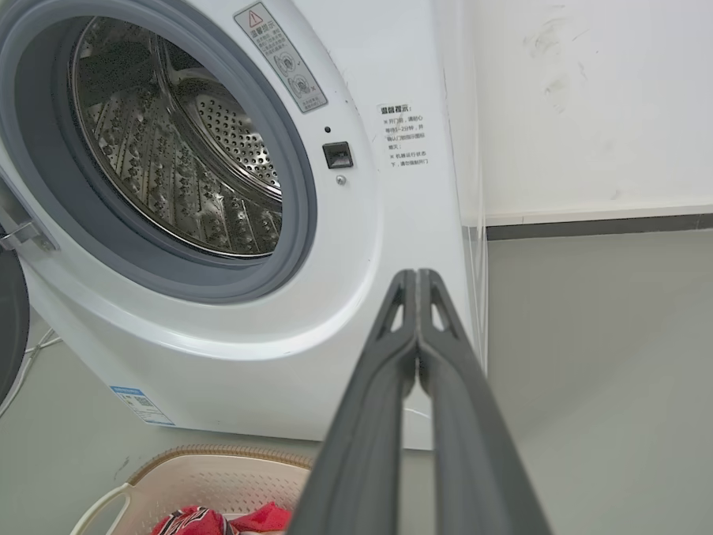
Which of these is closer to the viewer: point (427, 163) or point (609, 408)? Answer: It's point (427, 163).
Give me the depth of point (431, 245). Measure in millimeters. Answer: 342 millimeters or so.
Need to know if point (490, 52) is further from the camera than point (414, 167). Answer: Yep.
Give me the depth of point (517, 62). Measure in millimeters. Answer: Roughly 736 millimeters.
